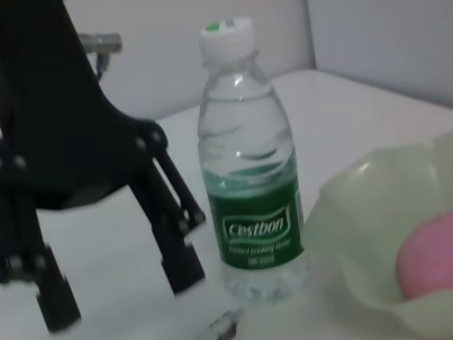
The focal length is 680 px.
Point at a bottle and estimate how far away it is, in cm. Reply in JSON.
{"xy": [248, 181], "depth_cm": 41.3}
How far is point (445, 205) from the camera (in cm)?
47.4
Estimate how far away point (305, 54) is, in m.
0.87
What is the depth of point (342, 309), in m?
0.43
